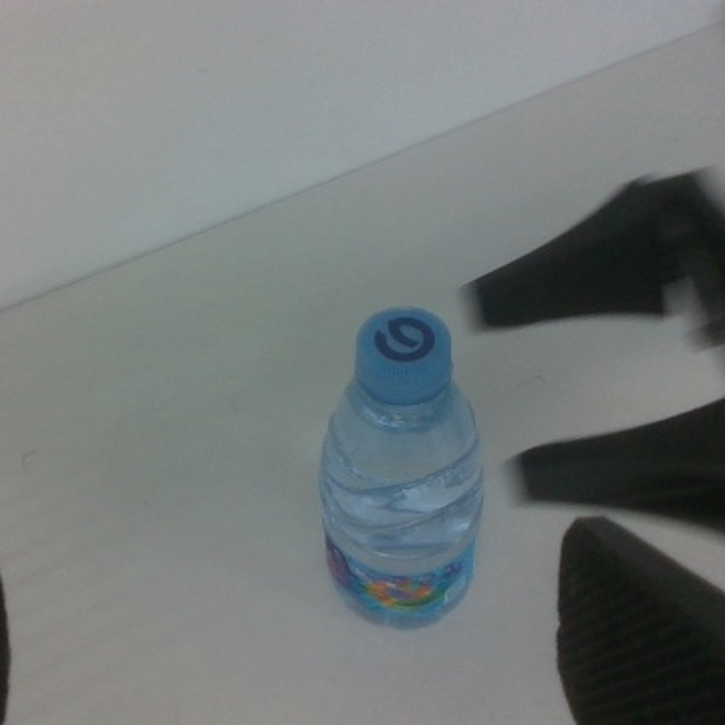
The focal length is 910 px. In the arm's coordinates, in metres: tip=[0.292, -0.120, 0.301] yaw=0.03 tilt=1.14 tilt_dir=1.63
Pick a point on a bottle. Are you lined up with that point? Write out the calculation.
Bottle: at (401, 474)
Going straight down, the gripper lands: below the picture
Offset right in the picture ≈ 0.035 m
Offset up in the picture ≈ 0.141 m
Picture right, in the arm's axes = (cos(yaw), sin(yaw)) = (cos(0.03), sin(0.03)) = (1.000, 0.030)
Picture up, in the arm's axes = (-sin(yaw), cos(yaw)) = (-0.030, 1.000)
Move = offset right × picture right + offset up × picture up = 0.035 × (1.000, 0.030) + 0.141 × (-0.030, 1.000) = (0.031, 0.142) m
Target = tip + move = (0.292, -0.120) + (0.031, 0.142) = (0.323, 0.022) m
Distance to move = √(0.031² + 0.142²) = 0.145 m
Lined up (within 0.02 m)? 0.145 ≥ 0.02, so no
